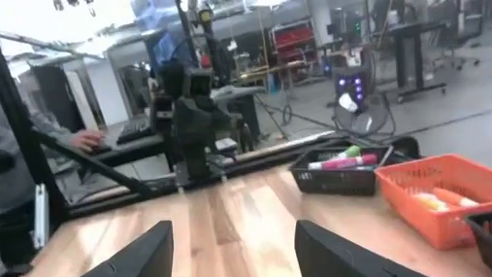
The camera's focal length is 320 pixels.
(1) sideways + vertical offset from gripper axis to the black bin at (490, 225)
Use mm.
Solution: 284 mm to the right and 104 mm down
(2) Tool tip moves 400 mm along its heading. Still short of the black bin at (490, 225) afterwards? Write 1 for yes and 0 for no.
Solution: 0
